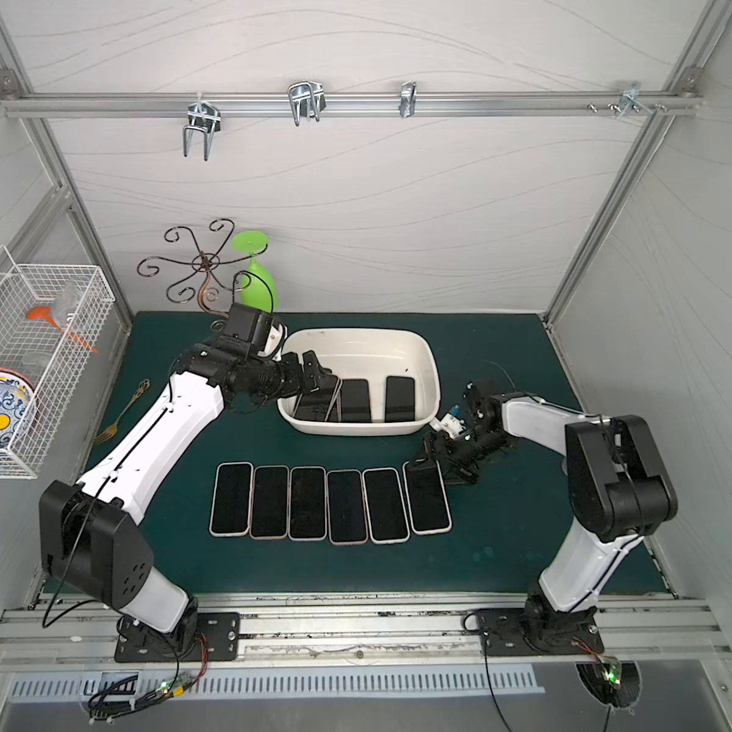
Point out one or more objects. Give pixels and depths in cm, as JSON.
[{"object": "rose case phone", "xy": [271, 486], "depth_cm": 92.0}, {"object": "cream case phone", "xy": [383, 494], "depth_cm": 90.4}, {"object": "mint green case phone", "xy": [307, 504], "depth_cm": 89.0}, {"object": "aluminium top rail", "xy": [11, 99], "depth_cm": 77.9}, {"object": "red black wire bundle", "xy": [112, 699], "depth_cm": 69.1}, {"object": "aluminium base rail", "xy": [274, 630], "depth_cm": 76.2}]
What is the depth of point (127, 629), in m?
0.750
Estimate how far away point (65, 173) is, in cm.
92.7
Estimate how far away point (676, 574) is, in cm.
85.7
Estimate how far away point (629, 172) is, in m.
0.934
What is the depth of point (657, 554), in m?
0.883
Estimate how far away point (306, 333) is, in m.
1.110
